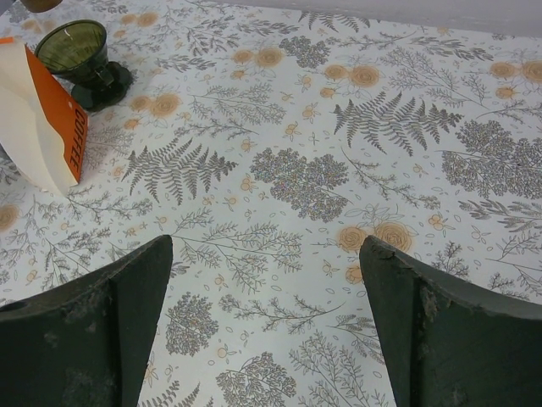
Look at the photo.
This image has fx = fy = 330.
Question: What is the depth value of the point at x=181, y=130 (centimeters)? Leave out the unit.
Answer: 46.4

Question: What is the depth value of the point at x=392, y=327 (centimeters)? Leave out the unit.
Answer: 11.3

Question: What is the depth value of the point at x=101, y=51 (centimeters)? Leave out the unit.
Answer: 44.1

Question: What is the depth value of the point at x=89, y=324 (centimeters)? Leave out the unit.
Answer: 8.2

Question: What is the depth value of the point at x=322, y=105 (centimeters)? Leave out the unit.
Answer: 44.6

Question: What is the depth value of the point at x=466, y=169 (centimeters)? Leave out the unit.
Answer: 37.6

